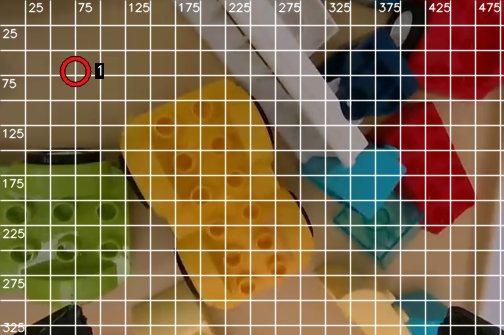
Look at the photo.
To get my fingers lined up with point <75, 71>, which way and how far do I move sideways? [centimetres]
left: 7.9
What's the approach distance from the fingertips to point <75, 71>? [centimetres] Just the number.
9.1
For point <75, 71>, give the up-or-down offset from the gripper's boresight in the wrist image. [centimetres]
up: 5.2
